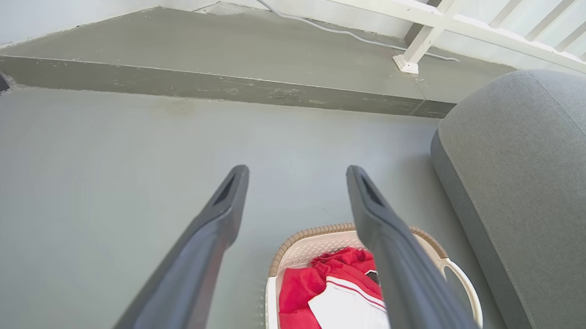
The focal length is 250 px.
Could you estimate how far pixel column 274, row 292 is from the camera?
The depth is 292 mm.

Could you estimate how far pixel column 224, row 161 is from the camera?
The depth is 519 mm.

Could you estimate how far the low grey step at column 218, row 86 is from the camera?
The depth is 566 mm.

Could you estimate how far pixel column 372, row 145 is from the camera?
The depth is 671 mm.

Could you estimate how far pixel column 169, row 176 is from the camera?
The depth is 469 mm.

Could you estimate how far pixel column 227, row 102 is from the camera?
The depth is 602 mm.

